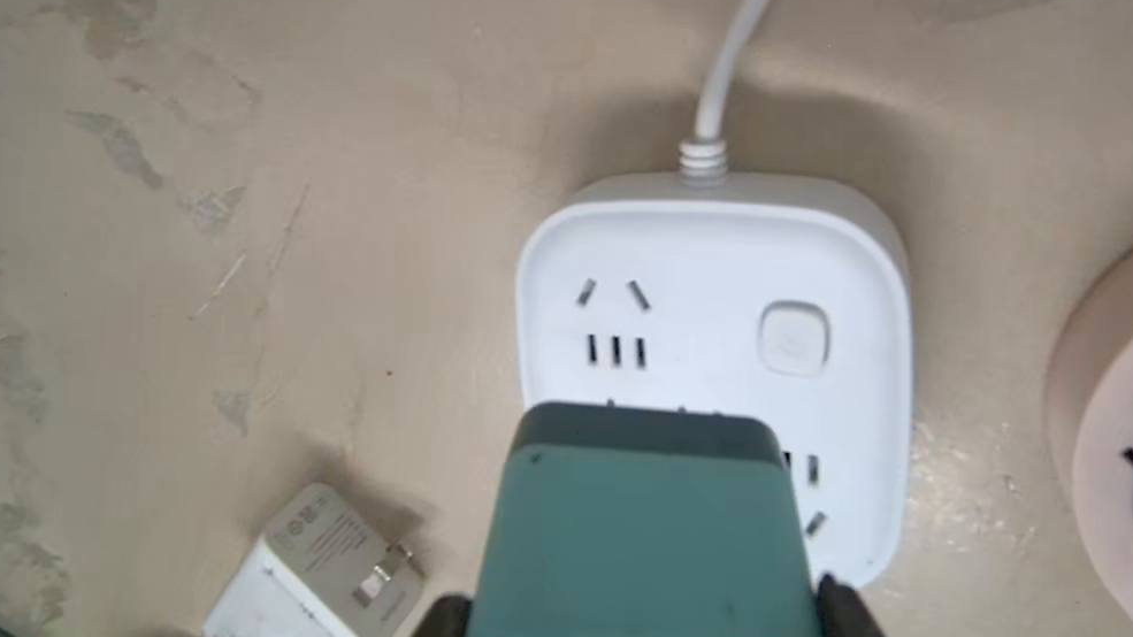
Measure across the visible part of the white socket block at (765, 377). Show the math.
Physical size ≈ 9.7 cm
Opposite edges: (518, 370), (912, 382)
Size in pixels = √((912 − 518)² + (382 − 370)²) = 394 px
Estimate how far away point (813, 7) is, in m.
0.187
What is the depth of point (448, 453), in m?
0.258
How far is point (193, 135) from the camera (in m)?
0.255
